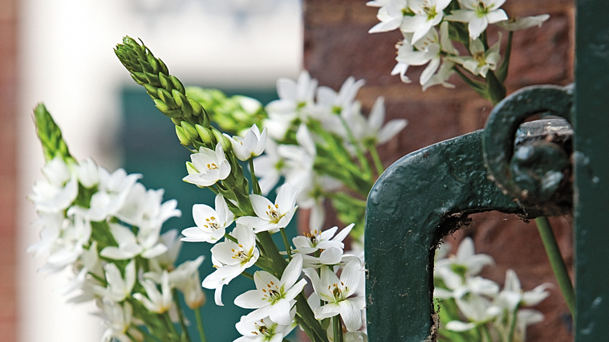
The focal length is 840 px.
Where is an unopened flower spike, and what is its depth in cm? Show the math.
Pixel: (159, 84)
Opposite edges: (120, 44), (205, 126)
Apparent size = sqrt((205 - 120)^2 + (126 - 44)^2) = 118 px
True size ≈ 5.0 cm
Distance from the camera = focal length * true size / apparent size = 840 * 5.0 / 118 = 35.6 cm
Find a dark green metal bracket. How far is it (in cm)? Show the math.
Pixel: (456, 196)
Opposite edges: (366, 315), (569, 90)
Apparent size = sqrt((569 - 366)^2 + (315 - 90)^2) = 303 px
True size ≈ 12.2 cm
Distance from the camera = focal length * true size / apparent size = 840 * 12.2 / 303 = 33.8 cm
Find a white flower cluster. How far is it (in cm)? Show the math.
Pixel: (282, 283)
Opposite edges: (193, 216), (361, 313)
Apparent size = sqrt((361 - 193)^2 + (313 - 216)^2) = 194 px
True size ≈ 8.3 cm
Distance from the camera = focal length * true size / apparent size = 840 * 8.3 / 194 = 35.9 cm
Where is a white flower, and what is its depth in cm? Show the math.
Pixel: (231, 259)
Opposite edges: (214, 298), (250, 229)
Apparent size = sqrt((250 - 214)^2 + (298 - 229)^2) = 78 px
True size ≈ 3.3 cm
Distance from the camera = focal length * true size / apparent size = 840 * 3.3 / 78 = 35.5 cm
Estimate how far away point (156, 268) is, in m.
0.494
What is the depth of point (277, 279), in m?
0.358
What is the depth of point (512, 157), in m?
0.305
